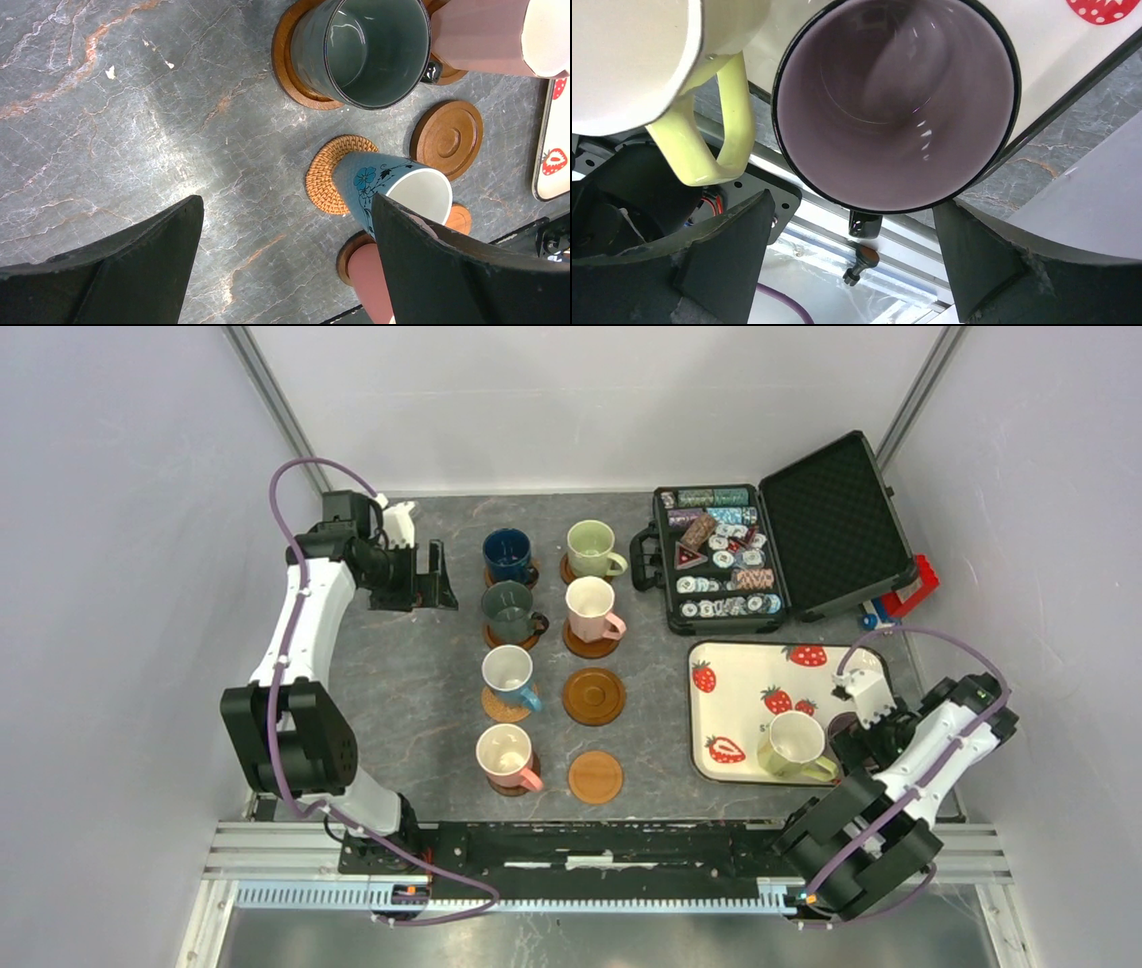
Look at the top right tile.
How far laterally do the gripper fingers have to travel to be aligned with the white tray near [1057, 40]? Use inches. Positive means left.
-4.8
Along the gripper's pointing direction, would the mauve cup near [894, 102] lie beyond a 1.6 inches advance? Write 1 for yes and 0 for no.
1
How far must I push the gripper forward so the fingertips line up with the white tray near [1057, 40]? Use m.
0.083
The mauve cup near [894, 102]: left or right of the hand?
right
